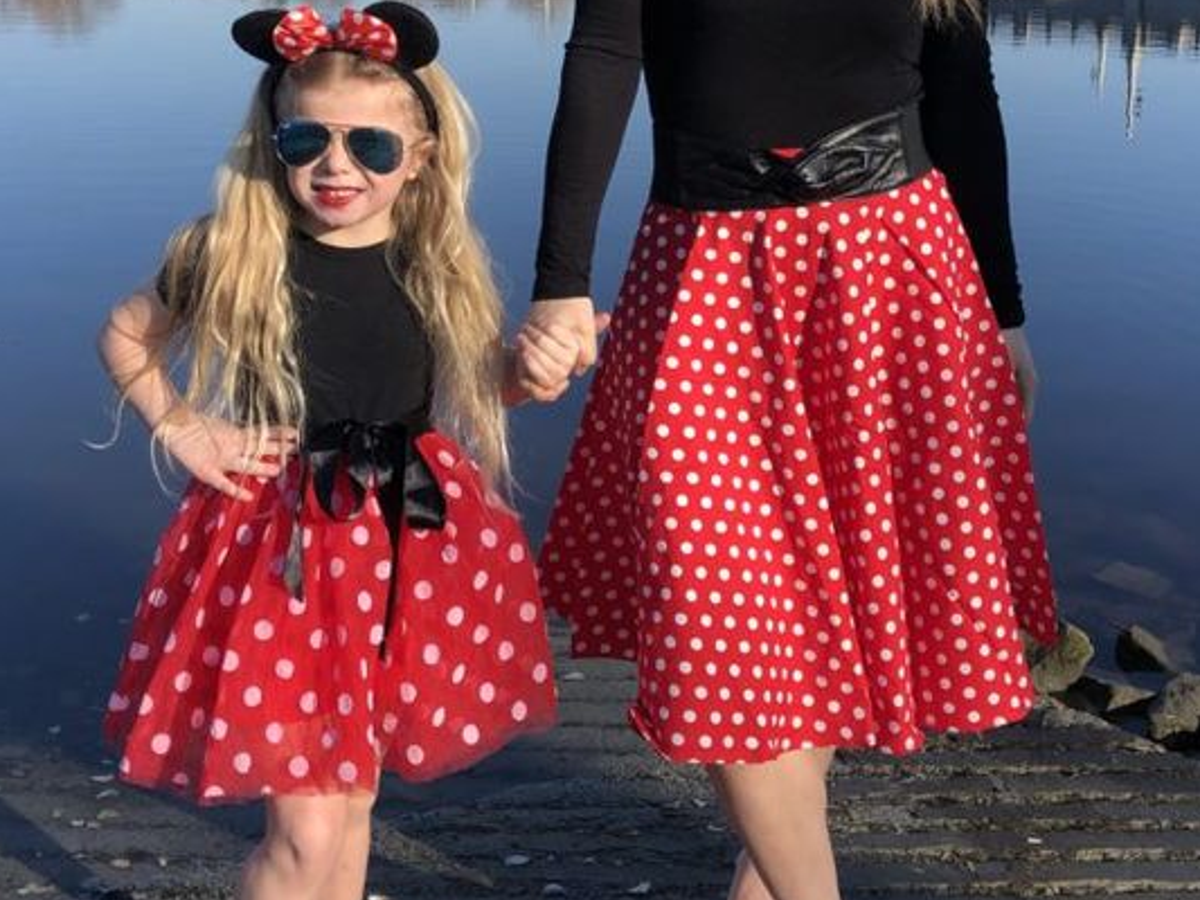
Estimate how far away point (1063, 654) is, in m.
5.672
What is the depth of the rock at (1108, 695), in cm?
564.1
